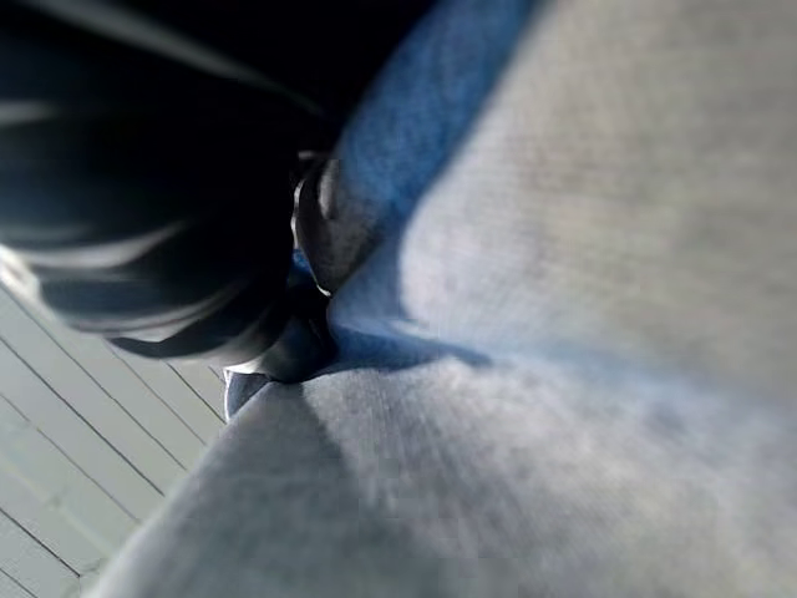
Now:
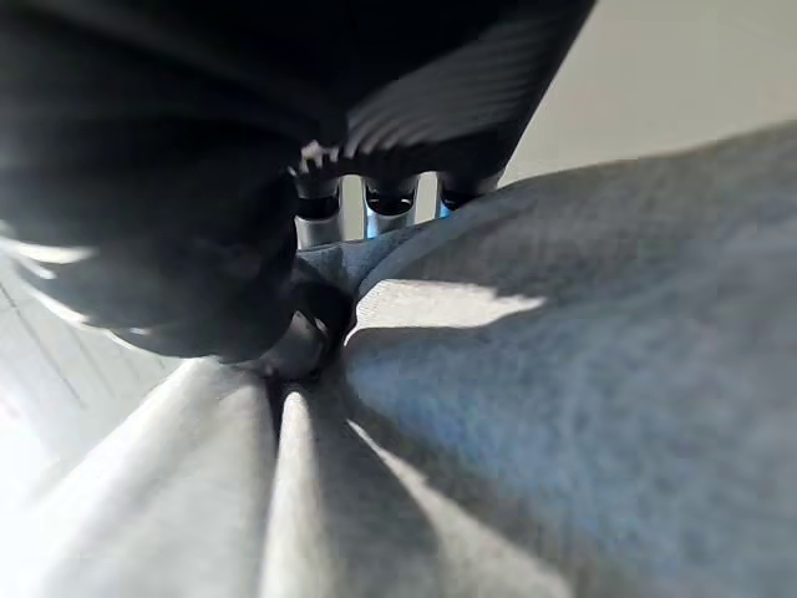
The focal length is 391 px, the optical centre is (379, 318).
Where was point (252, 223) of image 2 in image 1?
on the gripper
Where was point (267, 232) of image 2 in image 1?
on the gripper
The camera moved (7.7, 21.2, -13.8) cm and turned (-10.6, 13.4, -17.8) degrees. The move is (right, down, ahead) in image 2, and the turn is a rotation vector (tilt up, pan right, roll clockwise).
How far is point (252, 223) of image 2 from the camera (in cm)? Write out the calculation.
Match in image 1: it moves with the camera, so can't triangulate
Estimated depth ~ 6.5 cm
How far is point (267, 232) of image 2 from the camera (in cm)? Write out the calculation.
Match in image 1: it moves with the camera, so can't triangulate
Estimated depth ~ 6.8 cm
